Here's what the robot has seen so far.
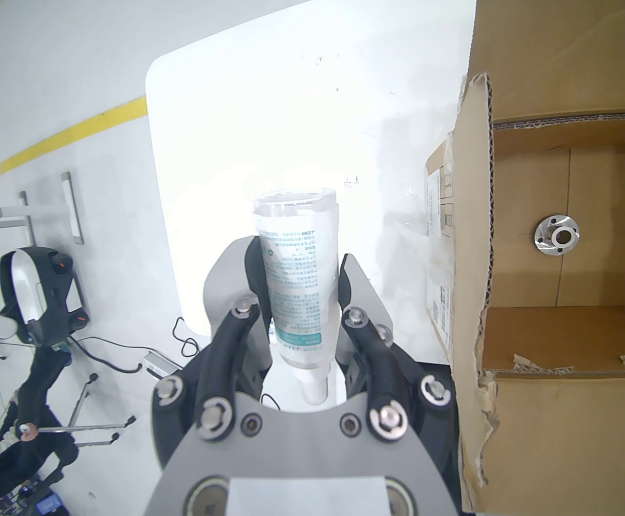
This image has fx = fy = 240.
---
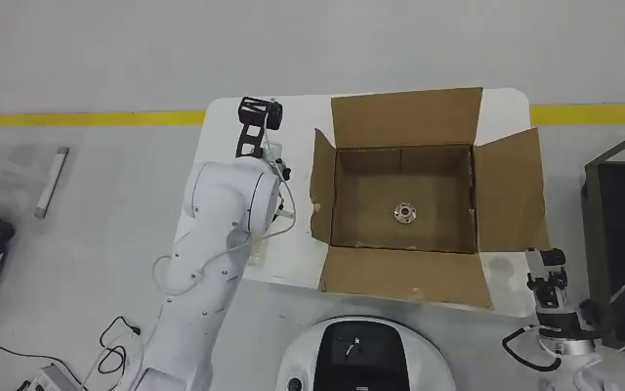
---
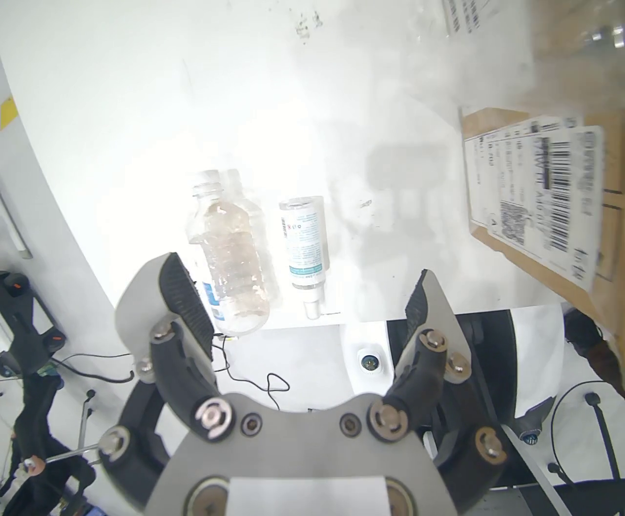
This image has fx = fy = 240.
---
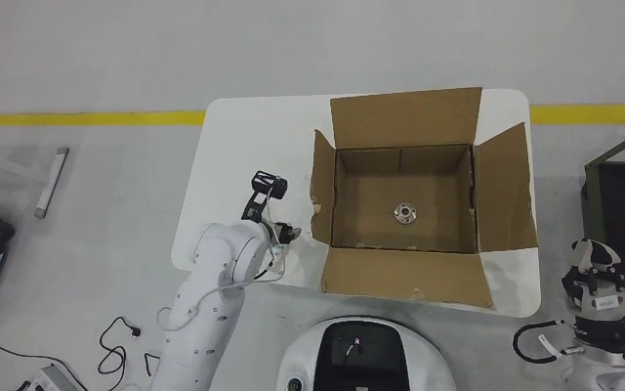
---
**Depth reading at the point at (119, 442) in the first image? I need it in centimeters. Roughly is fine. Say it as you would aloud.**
two hundred one centimetres

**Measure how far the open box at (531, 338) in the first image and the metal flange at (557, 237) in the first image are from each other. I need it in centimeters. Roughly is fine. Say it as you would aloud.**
fourteen centimetres

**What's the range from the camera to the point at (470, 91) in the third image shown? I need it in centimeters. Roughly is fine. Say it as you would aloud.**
seventeen centimetres

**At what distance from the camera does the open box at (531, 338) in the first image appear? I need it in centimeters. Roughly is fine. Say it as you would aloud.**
twenty-seven centimetres

